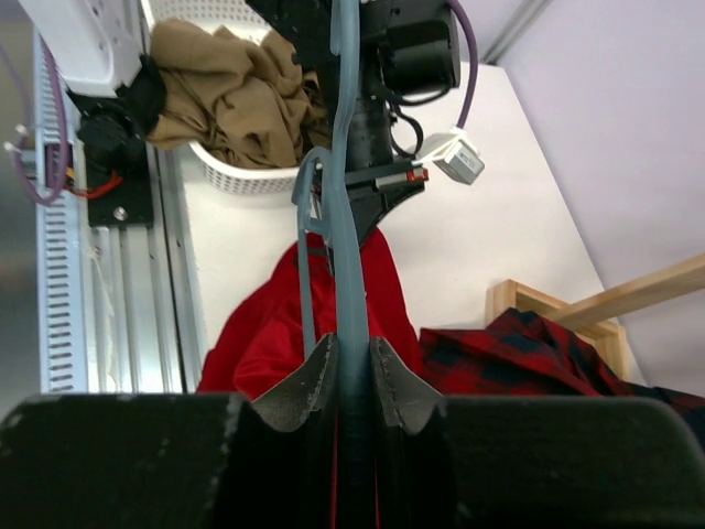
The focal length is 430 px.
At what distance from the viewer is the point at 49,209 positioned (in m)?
0.485

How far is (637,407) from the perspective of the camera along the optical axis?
0.125ft

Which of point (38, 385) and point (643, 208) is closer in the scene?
point (38, 385)

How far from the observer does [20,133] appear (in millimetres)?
500

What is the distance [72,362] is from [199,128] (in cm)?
28.4

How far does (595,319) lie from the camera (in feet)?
2.089

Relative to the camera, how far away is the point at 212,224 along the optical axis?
554 mm

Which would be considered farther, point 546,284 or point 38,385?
point 546,284

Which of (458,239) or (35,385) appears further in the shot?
(458,239)

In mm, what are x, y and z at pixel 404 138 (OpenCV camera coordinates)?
(82, -223, 743)

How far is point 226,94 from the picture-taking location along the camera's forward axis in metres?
0.485

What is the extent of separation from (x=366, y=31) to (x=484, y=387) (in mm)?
390

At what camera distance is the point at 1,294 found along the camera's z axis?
0.437 meters

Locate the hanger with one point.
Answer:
(347, 277)

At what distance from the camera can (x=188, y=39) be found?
0.464 meters

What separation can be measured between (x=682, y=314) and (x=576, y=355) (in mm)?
238

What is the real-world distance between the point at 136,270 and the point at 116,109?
17.7 cm

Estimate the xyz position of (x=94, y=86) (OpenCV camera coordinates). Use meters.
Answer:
(-0.249, -0.171, 0.402)
